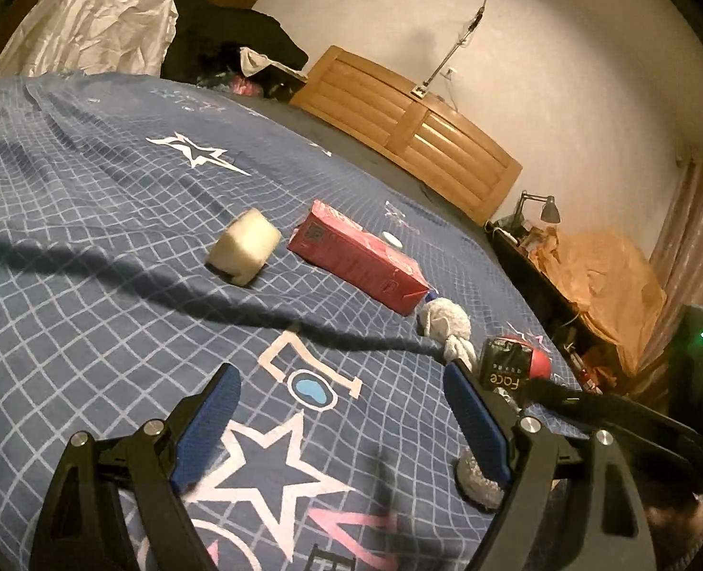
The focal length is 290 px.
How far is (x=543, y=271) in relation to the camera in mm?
1343

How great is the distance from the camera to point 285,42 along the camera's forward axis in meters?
1.385

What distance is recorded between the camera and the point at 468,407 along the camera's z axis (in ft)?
0.290

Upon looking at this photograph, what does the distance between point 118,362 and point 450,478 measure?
182 millimetres

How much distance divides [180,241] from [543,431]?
0.685 feet

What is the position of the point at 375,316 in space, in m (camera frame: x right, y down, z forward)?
(0.020, 0.025, 0.237)

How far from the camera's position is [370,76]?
1518 mm

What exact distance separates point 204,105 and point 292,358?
0.712m

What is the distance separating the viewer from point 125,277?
0.110m

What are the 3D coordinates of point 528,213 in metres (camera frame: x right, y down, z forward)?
(1.176, -0.483, 1.649)

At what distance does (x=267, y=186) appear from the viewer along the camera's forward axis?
0.337 meters

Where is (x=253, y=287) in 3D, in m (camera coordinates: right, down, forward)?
(-0.063, 0.001, 0.182)

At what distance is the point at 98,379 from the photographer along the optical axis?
7.5 cm

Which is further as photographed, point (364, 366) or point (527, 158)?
point (527, 158)

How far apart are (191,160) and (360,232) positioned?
0.672 feet

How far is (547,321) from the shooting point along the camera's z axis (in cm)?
125.4

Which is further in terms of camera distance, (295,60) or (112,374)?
(295,60)

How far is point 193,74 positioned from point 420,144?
1.373m

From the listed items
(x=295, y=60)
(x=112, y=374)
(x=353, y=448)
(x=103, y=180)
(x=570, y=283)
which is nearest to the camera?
(x=112, y=374)

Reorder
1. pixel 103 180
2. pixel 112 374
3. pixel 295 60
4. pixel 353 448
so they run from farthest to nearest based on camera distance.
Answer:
pixel 295 60, pixel 103 180, pixel 353 448, pixel 112 374

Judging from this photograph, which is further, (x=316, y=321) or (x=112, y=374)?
(x=316, y=321)

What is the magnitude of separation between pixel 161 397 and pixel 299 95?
79.21 inches

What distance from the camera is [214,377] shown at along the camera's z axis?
0.093 metres
